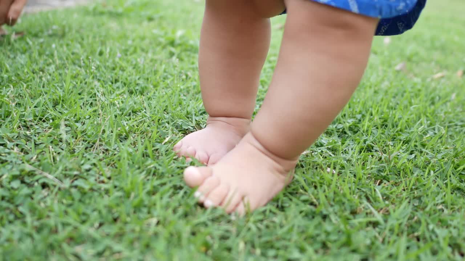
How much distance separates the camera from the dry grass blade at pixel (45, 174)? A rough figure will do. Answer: Close to 54 cm.
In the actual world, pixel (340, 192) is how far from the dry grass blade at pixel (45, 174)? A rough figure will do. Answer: About 30 cm.
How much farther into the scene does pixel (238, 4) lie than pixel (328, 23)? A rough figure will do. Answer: Looks like 11 cm.
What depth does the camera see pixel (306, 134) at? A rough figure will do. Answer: Close to 54 cm.
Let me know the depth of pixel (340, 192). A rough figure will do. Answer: I'd say 57 cm.
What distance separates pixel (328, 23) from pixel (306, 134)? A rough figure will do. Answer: It comes to 11 cm.
